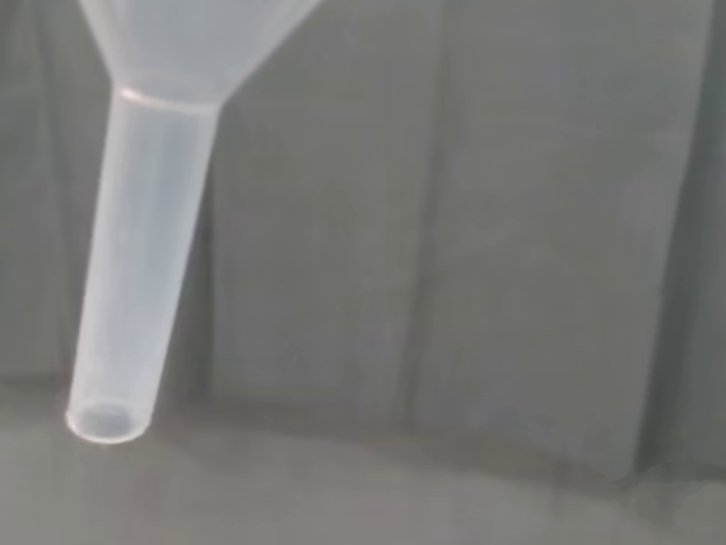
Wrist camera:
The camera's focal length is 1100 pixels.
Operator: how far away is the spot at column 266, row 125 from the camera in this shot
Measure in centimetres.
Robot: 86.8 cm
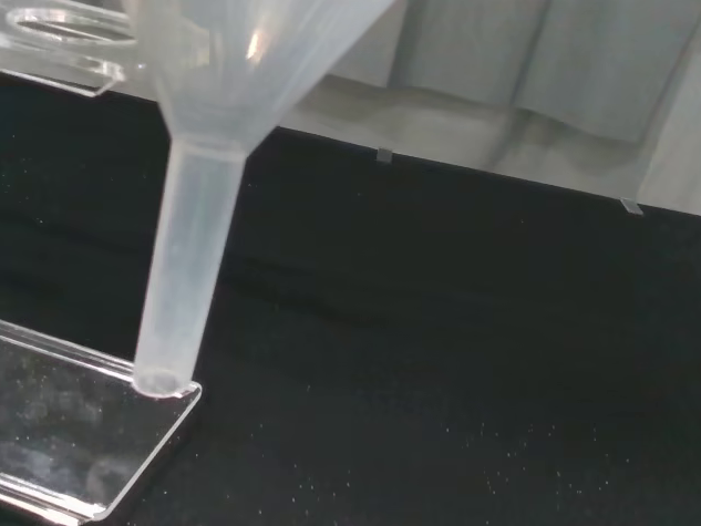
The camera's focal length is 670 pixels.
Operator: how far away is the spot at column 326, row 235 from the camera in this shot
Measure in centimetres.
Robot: 57.6 cm
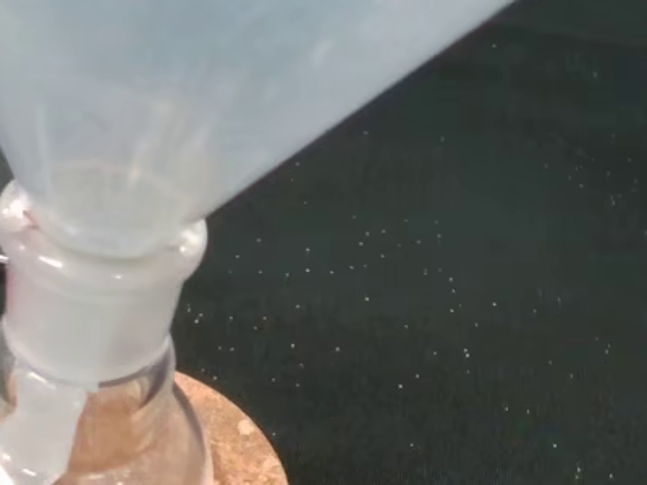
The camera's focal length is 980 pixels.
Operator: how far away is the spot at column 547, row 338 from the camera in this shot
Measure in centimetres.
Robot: 27.9 cm
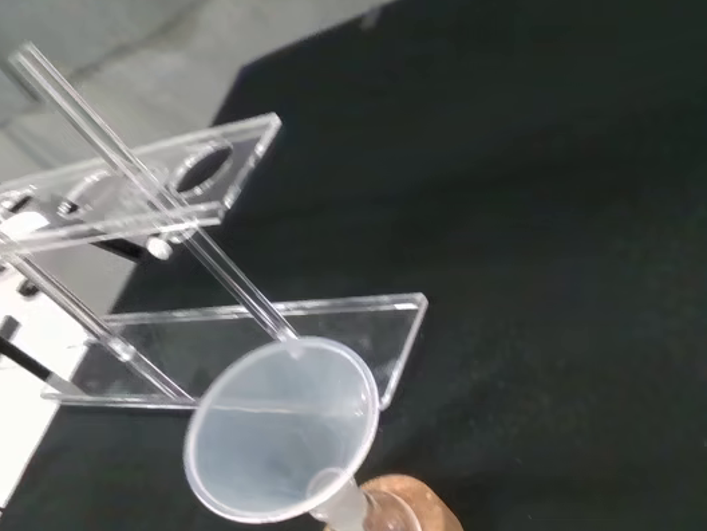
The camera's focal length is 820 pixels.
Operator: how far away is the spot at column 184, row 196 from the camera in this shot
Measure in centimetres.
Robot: 45.7 cm
